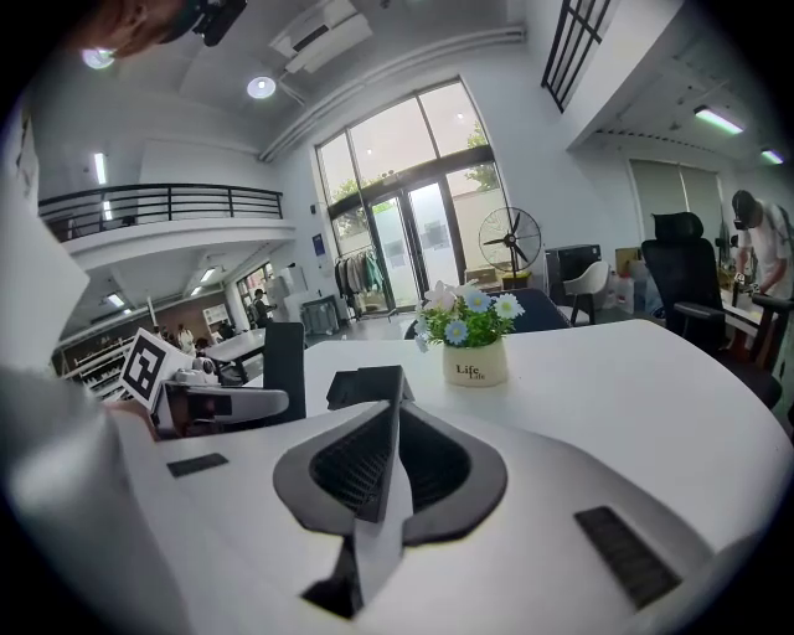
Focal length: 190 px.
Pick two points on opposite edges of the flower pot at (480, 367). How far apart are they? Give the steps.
Real span ≈ 10.7 cm
Opposite edges: (444, 369), (505, 361)
Span in the image = √((505 - 444)² + (369 - 361)²) = 62 px
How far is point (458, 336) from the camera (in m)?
0.263
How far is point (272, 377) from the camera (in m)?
0.166
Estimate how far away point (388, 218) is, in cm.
346.1
